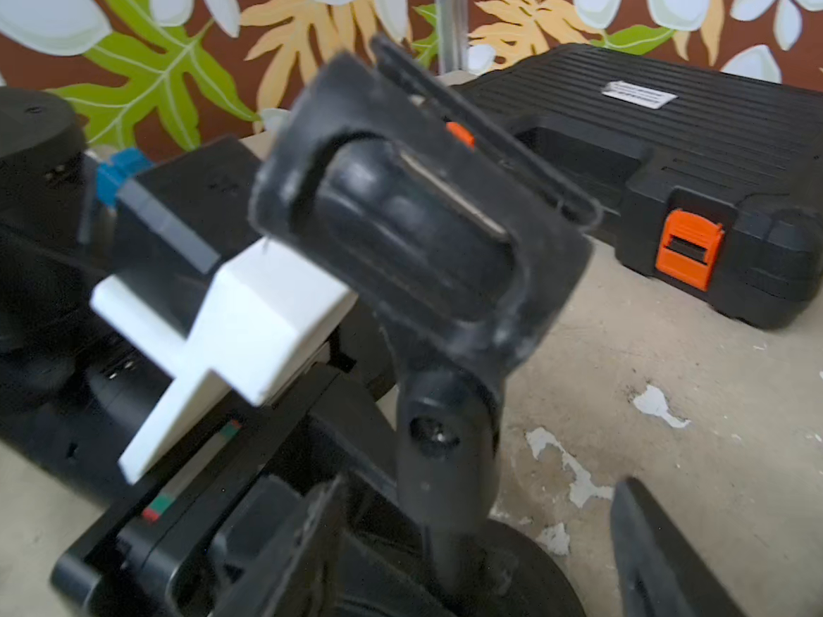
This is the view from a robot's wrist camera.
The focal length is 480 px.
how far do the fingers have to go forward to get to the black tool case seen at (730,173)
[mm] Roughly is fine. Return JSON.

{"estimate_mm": 258}

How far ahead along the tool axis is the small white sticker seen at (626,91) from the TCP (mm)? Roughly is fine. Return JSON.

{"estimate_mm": 424}

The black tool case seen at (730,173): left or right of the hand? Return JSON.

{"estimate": "right"}

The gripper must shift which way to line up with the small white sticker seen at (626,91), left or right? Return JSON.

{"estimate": "right"}

